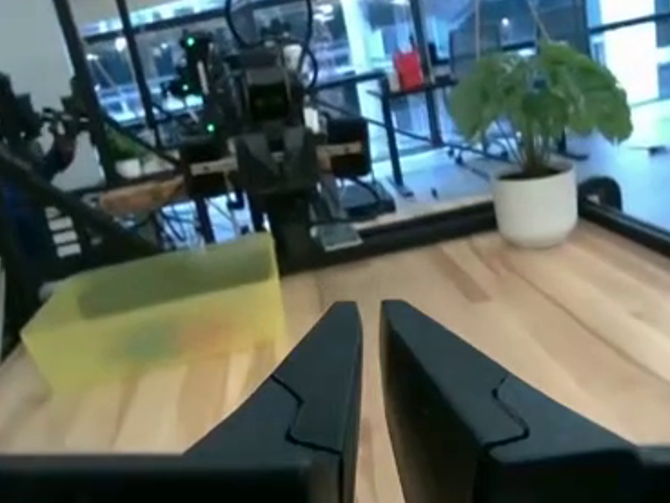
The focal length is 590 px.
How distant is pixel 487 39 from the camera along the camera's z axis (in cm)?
463.0

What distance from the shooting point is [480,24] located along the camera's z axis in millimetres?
4605

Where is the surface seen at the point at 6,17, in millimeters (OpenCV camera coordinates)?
(-2246, -1600, 3911)

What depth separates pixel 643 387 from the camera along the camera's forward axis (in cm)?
41.0

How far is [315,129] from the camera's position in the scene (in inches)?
23.13

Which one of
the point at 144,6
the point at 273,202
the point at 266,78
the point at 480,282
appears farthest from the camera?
the point at 144,6

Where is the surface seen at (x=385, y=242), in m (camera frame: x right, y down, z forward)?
(0.066, -0.012, 0.775)

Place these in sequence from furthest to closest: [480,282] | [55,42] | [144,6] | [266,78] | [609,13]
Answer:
[144,6] > [609,13] > [55,42] > [480,282] > [266,78]

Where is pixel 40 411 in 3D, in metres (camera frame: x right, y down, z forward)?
(-0.272, 0.148, 0.543)

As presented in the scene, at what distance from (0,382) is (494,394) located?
67.7 cm

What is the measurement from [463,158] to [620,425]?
177.15 inches

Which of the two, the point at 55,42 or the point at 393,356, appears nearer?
the point at 393,356

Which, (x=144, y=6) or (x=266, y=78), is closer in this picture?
(x=266, y=78)

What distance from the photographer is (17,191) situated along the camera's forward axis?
0.724m

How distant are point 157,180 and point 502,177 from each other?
1316 mm

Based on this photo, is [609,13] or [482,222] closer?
[482,222]

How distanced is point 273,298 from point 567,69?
15.51 inches

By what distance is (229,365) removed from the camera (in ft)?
1.837

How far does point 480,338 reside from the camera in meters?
0.518

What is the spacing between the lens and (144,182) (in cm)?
182.7

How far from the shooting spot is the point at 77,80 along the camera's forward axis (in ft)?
5.923

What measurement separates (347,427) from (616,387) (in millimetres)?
407

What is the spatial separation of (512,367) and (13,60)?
445.7cm
